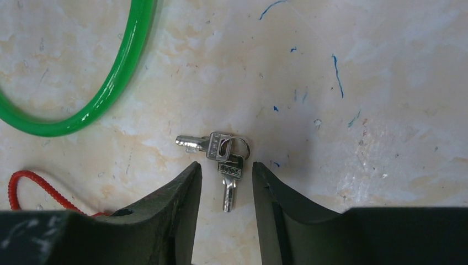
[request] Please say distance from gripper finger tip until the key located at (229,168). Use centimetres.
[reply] 0.6
